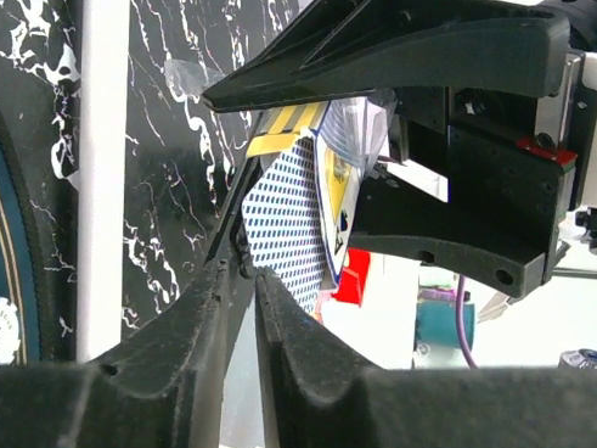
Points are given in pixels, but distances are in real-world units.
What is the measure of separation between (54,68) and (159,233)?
16.4 cm

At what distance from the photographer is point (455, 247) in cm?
22.3

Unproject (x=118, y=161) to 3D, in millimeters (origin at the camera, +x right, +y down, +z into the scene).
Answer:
(-103, -36, 291)

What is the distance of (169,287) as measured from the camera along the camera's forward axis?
0.429 meters

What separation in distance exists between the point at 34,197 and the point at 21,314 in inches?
2.38

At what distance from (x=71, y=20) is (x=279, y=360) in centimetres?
27.0

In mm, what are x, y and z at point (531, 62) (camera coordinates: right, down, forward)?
(68, -47, 158)

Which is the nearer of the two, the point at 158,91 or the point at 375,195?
the point at 375,195

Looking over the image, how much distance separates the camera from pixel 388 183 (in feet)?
0.836

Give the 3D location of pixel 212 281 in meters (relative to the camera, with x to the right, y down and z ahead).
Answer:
(-0.020, 0.013, 0.121)

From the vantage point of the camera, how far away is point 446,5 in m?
0.182

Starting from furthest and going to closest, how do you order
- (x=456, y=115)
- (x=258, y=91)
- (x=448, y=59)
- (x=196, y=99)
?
1. (x=196, y=99)
2. (x=456, y=115)
3. (x=258, y=91)
4. (x=448, y=59)

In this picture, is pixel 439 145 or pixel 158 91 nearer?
pixel 439 145

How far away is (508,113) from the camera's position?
20.6 centimetres

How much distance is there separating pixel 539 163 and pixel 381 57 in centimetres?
6.8

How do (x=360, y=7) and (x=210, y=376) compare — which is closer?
(x=210, y=376)

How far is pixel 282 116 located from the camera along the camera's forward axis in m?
0.184

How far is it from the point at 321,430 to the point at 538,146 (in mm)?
178

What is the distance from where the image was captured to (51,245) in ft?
0.920

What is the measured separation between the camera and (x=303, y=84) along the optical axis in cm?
18.8

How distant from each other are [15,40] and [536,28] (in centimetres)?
22.6

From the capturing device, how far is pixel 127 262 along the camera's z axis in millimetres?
359

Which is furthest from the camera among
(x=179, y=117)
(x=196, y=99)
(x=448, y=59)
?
(x=196, y=99)
